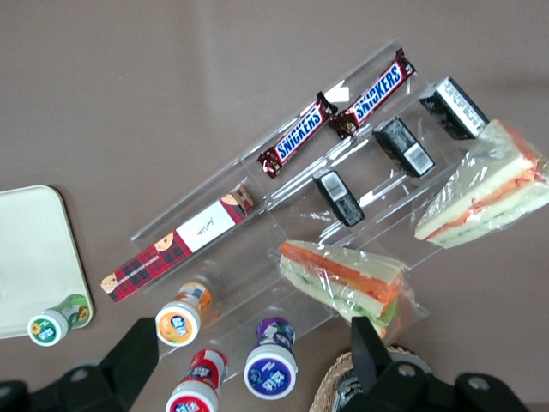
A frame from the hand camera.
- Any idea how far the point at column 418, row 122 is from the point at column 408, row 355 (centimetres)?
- 39.3 centimetres
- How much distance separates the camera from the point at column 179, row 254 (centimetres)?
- 45.9 centimetres
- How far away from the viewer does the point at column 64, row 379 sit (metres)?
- 0.095 metres
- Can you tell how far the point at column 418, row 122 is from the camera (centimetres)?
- 50.3 centimetres
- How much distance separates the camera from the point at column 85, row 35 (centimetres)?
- 52.4 centimetres
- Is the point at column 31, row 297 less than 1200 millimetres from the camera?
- yep
